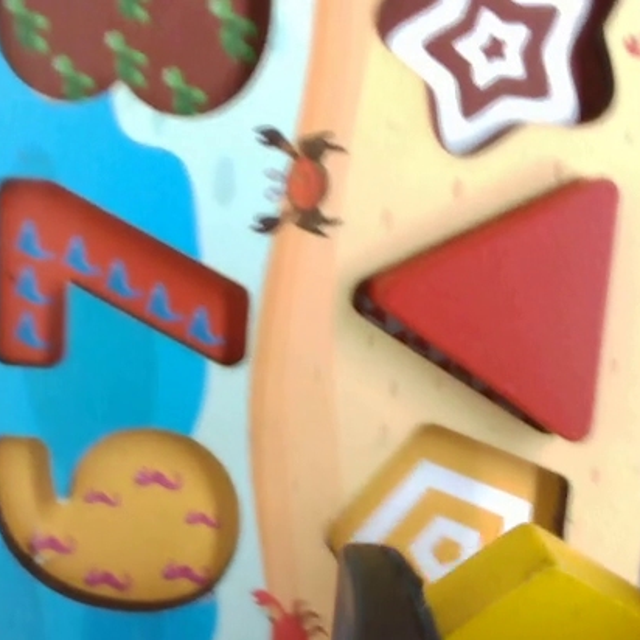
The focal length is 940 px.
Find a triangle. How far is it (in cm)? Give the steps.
Location: (504, 299)
Opposite edges: (365, 283), (605, 311)
Size in the image = √((605 − 365)² + (311 − 283)²) = 242 px
True size ≈ 3.3 cm
Depth = focal length × true size ÷ size in the image = 940 × 3.3 ÷ 242 = 12.8 cm
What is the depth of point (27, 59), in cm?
13.9
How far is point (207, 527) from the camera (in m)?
0.149
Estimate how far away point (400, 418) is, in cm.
14.3
